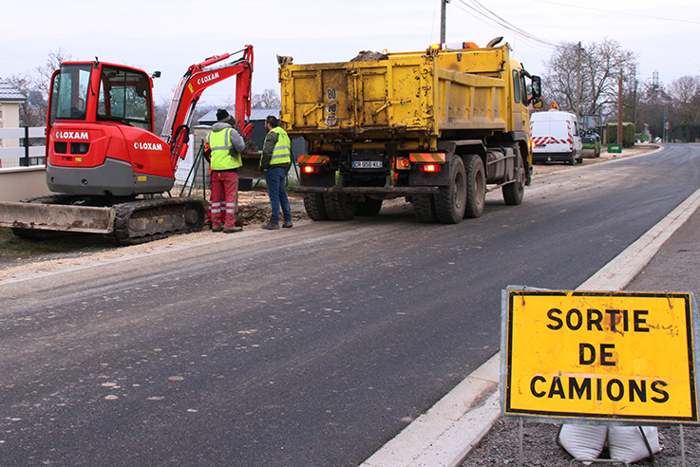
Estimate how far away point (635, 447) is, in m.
3.477
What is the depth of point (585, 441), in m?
3.514
